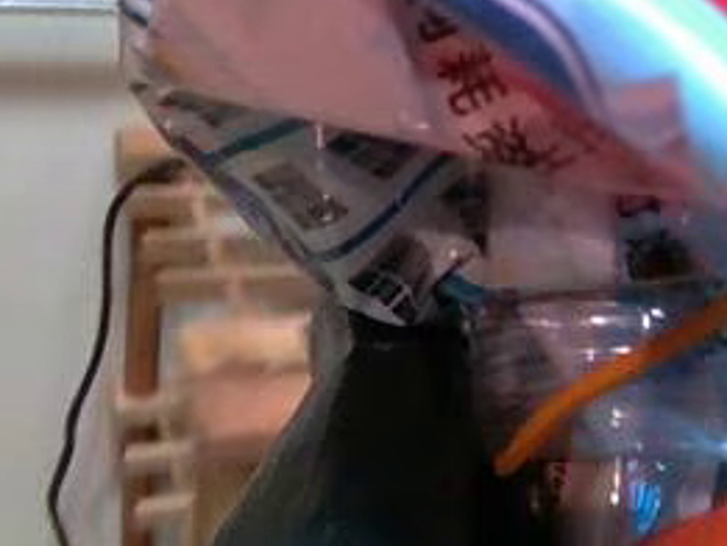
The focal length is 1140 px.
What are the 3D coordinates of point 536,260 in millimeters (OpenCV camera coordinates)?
(10, -1, 67)

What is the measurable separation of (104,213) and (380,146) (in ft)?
2.117

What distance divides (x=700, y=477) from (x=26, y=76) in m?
0.620

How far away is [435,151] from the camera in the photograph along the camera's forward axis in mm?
66

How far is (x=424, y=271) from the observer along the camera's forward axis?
0.073 metres

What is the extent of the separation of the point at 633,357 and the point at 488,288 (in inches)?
0.40

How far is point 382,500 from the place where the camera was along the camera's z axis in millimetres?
64

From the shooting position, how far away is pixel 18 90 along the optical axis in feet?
2.089

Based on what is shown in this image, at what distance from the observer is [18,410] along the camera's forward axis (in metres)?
0.753

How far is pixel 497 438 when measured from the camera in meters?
0.068

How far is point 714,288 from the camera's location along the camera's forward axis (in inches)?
2.57

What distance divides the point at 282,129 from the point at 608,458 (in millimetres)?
27

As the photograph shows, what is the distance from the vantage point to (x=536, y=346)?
6.7 cm

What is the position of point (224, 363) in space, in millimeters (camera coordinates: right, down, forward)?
(-56, 36, 467)

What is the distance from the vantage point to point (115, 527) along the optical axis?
0.835 m

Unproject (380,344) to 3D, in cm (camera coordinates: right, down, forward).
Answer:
(0.1, 0.5, 7.5)
